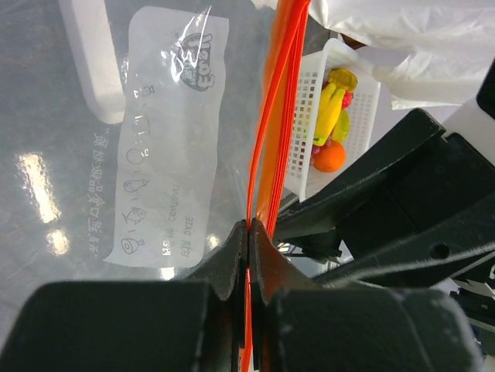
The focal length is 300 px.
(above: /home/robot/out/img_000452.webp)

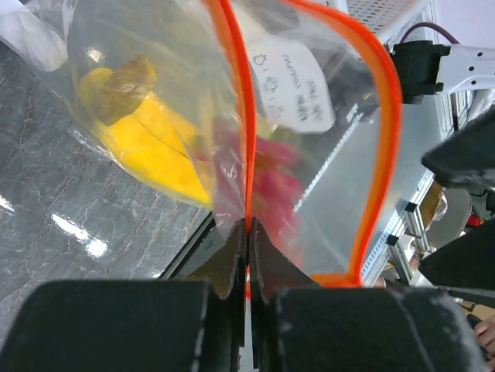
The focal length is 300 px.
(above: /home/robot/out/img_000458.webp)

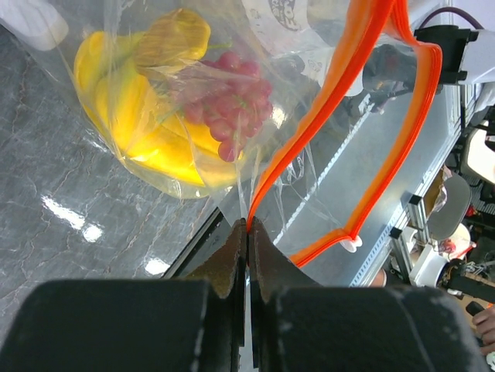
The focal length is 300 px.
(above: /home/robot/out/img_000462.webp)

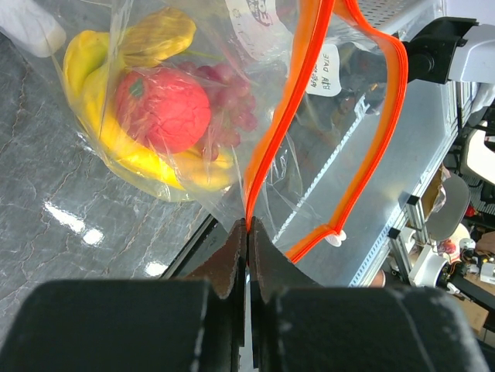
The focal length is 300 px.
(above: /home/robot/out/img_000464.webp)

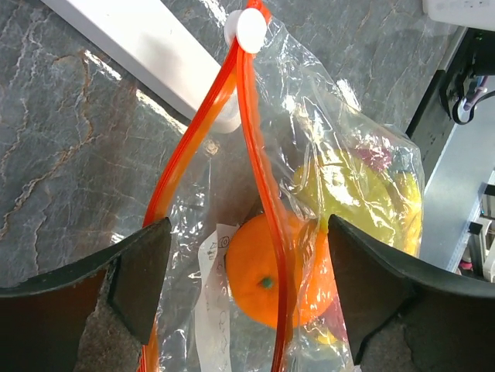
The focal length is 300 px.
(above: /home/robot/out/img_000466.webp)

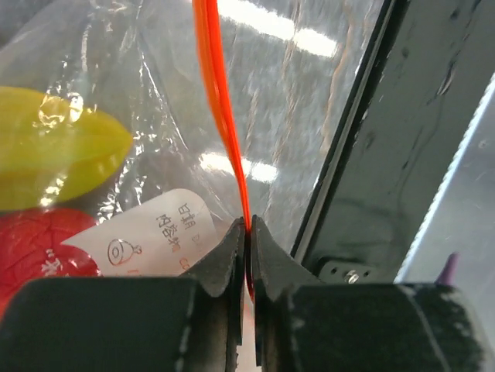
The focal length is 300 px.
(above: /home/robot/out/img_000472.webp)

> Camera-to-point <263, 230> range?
~5.1 inches
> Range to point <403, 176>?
~11.0 inches
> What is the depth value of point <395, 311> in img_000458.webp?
~1.2 inches
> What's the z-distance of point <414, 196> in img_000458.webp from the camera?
~34.0 inches
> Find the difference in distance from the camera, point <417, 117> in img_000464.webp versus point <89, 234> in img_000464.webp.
~16.8 inches
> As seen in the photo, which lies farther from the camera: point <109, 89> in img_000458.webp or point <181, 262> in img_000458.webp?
point <181, 262> in img_000458.webp
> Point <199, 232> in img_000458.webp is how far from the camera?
~16.2 inches
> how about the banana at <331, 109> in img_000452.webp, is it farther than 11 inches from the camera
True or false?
true
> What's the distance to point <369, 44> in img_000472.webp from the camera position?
~9.0 inches
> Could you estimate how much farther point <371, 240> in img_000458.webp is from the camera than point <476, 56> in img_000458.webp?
~14.3 inches
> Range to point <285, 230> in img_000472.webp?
~10.3 inches
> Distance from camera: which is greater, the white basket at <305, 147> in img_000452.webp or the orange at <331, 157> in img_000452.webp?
the orange
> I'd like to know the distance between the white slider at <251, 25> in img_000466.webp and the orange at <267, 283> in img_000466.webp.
~5.6 inches
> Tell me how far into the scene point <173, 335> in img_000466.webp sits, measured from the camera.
~8.2 inches
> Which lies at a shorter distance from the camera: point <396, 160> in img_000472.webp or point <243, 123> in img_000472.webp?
point <243, 123> in img_000472.webp
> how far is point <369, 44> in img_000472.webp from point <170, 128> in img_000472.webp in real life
~6.4 inches
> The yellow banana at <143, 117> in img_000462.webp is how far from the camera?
~9.7 inches
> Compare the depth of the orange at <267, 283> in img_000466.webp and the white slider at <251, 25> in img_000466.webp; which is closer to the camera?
the white slider
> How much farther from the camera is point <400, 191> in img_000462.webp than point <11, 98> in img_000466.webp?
25.6 inches
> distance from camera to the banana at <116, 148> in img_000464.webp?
~9.0 inches
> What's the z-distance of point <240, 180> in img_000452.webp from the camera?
~20.1 inches
